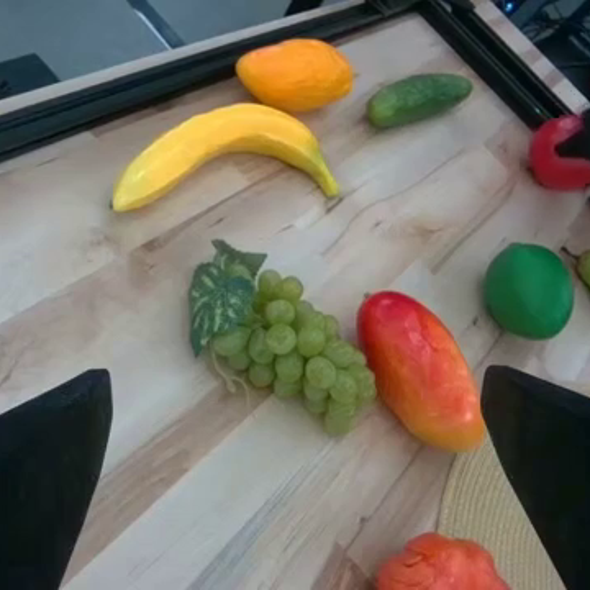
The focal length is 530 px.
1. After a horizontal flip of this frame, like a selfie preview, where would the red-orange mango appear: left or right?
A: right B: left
B
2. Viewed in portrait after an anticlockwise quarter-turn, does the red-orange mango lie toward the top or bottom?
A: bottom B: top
B
